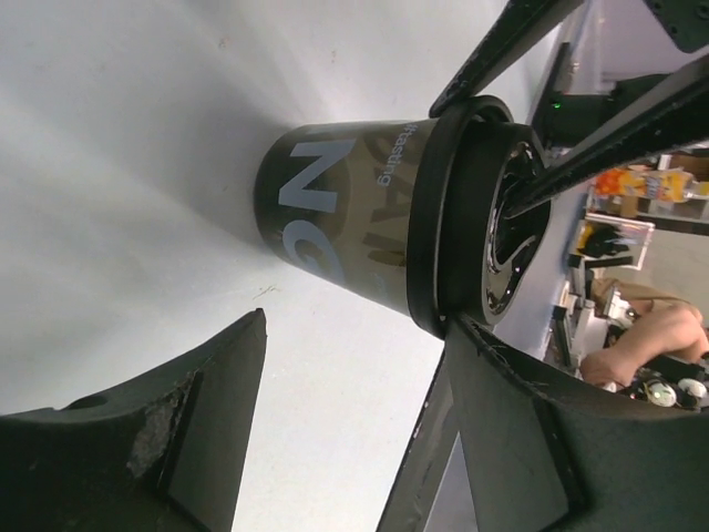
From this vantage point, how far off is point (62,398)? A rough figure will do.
That's 146 millimetres.
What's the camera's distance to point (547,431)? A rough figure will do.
The depth is 70 millimetres.
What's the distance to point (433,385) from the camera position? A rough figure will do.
Its depth is about 418 millimetres.
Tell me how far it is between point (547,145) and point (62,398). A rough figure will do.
~546 millimetres
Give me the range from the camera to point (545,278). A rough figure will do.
About 757 millimetres.
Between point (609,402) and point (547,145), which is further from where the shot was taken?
Point (547,145) is the farther one.
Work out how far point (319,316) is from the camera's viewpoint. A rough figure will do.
Roughly 252 millimetres from the viewpoint.
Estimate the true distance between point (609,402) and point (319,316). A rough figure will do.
I'd say 192 millimetres.
